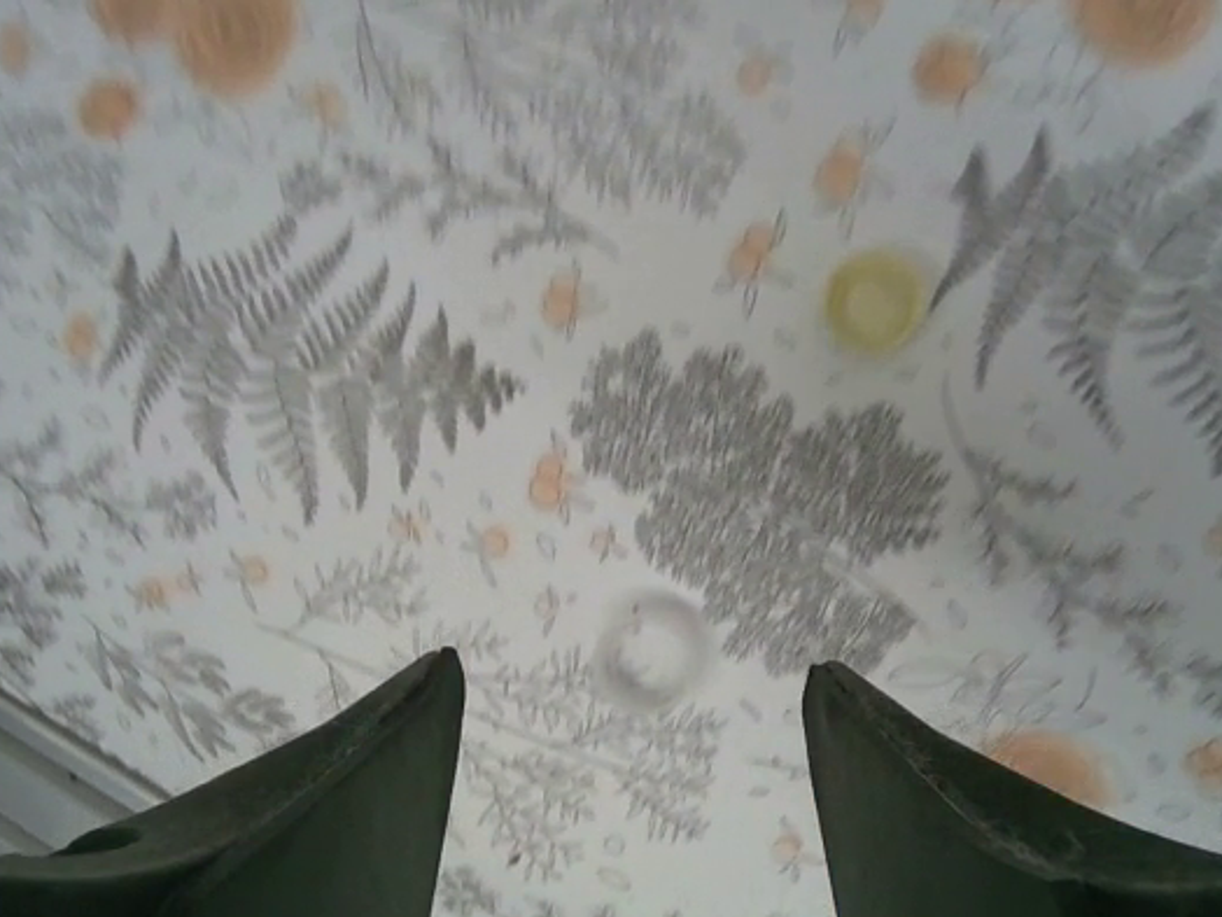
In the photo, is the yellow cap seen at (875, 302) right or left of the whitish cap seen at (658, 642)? right
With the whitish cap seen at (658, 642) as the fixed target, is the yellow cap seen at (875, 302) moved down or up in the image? down
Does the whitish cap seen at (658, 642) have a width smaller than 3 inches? yes
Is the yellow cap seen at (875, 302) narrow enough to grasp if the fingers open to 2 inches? yes
